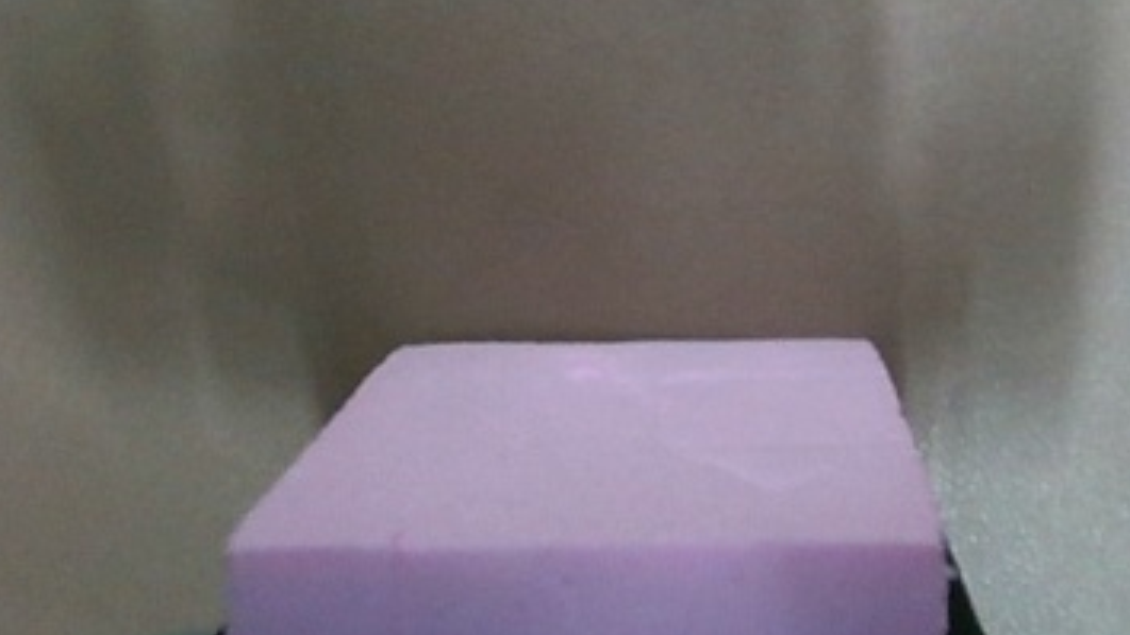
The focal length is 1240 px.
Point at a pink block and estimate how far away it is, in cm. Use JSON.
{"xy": [588, 611], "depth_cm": 10.4}
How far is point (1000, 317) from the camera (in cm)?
16.1
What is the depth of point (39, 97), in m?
0.16
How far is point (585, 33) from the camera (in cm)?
15.7
